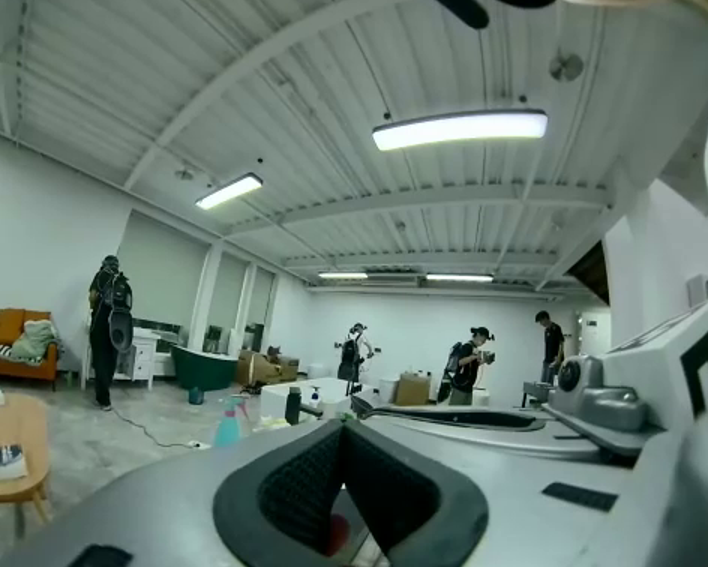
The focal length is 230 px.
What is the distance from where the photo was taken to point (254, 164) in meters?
2.14

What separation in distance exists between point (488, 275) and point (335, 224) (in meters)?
2.51

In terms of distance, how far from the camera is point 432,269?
4271 millimetres

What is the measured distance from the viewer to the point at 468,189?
6.848 ft

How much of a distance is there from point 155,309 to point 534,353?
657.4 centimetres

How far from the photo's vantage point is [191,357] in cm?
257.3

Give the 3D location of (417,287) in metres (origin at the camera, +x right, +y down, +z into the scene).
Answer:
(1.291, 0.063, 4.540)

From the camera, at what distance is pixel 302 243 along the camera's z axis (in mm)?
3741

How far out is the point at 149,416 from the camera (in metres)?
1.46

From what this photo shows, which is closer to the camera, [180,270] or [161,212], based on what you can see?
[161,212]

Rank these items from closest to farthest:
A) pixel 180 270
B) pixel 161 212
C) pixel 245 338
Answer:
pixel 161 212 < pixel 180 270 < pixel 245 338

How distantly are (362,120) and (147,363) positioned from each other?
3535 millimetres

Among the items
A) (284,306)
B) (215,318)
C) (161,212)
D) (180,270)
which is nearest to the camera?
(161,212)

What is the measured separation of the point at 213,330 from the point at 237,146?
3.23 m

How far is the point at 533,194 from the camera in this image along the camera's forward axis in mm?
1817

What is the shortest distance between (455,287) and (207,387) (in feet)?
15.47

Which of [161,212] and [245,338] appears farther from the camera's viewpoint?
[245,338]

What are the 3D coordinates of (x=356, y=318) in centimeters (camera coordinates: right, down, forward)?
(5.5, 77.6, 494.9)

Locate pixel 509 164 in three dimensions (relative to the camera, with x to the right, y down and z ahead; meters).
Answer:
(1.365, -1.079, 1.724)

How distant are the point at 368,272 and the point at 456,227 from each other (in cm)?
220.3

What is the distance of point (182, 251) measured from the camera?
314.4cm

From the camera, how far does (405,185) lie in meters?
2.30

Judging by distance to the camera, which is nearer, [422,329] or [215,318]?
[215,318]
